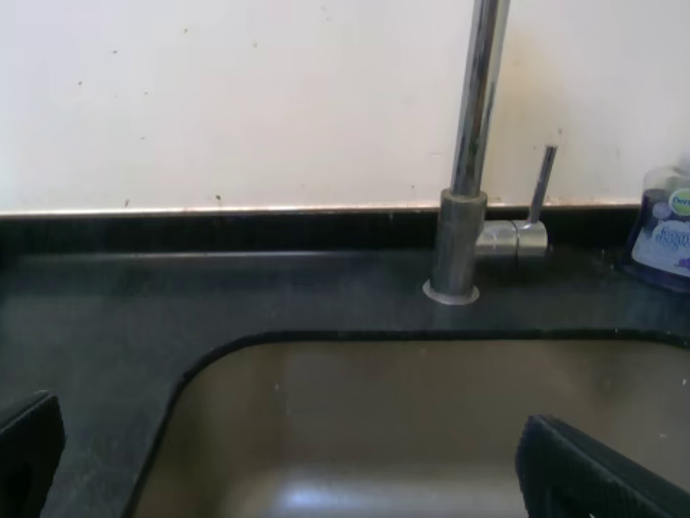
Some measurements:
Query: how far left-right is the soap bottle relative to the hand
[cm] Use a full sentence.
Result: In the left-right direction, the soap bottle is displaced from the claw by 32.4 centimetres right.
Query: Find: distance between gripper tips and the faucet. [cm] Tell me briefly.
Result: Straight-line range from the fingertips to the faucet: 31.3 centimetres.
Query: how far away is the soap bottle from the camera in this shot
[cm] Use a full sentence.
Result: The distance between the lens and the soap bottle is 38.7 centimetres.
